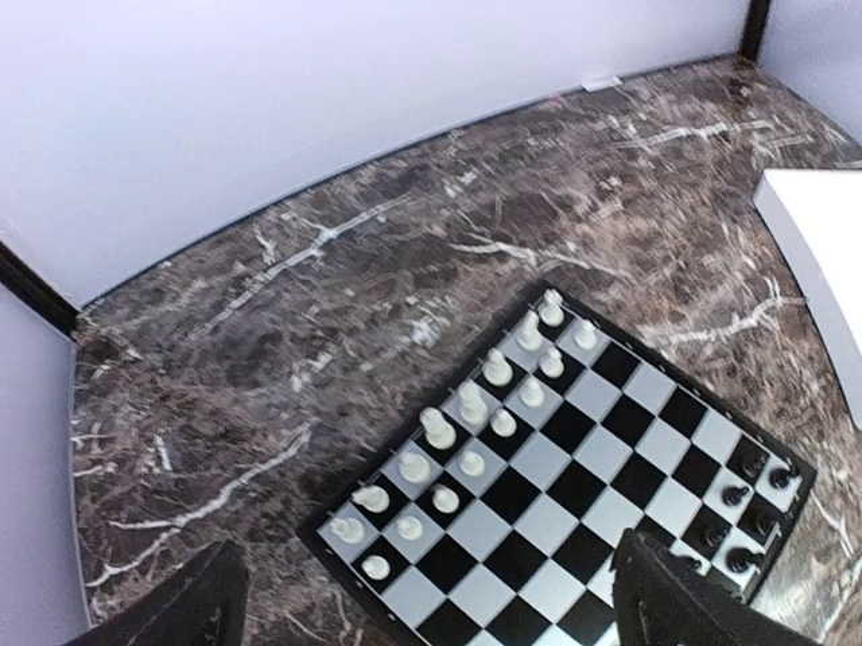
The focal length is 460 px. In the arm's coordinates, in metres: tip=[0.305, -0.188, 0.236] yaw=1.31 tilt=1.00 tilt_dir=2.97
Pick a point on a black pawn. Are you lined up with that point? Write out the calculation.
Black pawn: at (741, 559)
Going straight down, the gripper lands at: (476, 582)
Error right in the image ≈ 0.182 m
Error up in the image ≈ -0.012 m (as if seen from straight overhead; perspective puts the point's pixel above the landing spot)
Image right, in the arm's axes = (cos(yaw), sin(yaw)) = (cos(1.31), sin(1.31)) = (0.258, 0.966)
Image up, in the arm's axes = (-sin(yaw), cos(yaw)) = (-0.966, 0.258)
Move = error right · image right + error up · image up = 0.182 · (0.258, 0.966) + (-0.012) · (-0.966, 0.258) = (0.059, 0.173) m
Target = tip + move = (0.305, -0.188) + (0.059, 0.173) = (0.364, -0.015) m
Distance to move = √(0.059² + 0.173²) = 0.183 m
Lined up (within 0.02 m)? 0.183 ≥ 0.02, so no
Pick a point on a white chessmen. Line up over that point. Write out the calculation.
White chessmen: at (499, 370)
Going straight down, the gripper lands at: (476, 582)
Error right in the image ≈ 0.024 m
Error up in the image ≈ 0.148 m
Image right, in the arm's axes = (cos(yaw), sin(yaw)) = (cos(1.31), sin(1.31)) = (0.258, 0.966)
Image up, in the arm's axes = (-sin(yaw), cos(yaw)) = (-0.966, 0.258)
Move = error right · image right + error up · image up = 0.024 · (0.258, 0.966) + 0.148 · (-0.966, 0.258) = (-0.137, 0.061) m
Target = tip + move = (0.305, -0.188) + (-0.137, 0.061) = (0.168, -0.127) m
Distance to move = √((-0.137)² + 0.061²) = 0.150 m
Lined up before the move (within 0.02 m)? 0.150 ≥ 0.02, so no
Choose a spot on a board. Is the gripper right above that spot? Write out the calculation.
Board: at (629, 444)
Going straight down, the gripper lands at: (476, 582)
Error right in the image ≈ 0.112 m
Error up in the image ≈ 0.084 m
Image right, in the arm's axes = (cos(yaw), sin(yaw)) = (cos(1.31), sin(1.31)) = (0.258, 0.966)
Image up, in the arm's axes = (-sin(yaw), cos(yaw)) = (-0.966, 0.258)
Move = error right · image right + error up · image up = 0.112 · (0.258, 0.966) + 0.084 · (-0.966, 0.258) = (-0.052, 0.130) m
Target = tip + move = (0.305, -0.188) + (-0.052, 0.130) = (0.253, -0.058) m
Distance to move = √((-0.052)² + 0.130²) = 0.140 m
Lined up (within 0.02 m)? 0.140 ≥ 0.02, so no
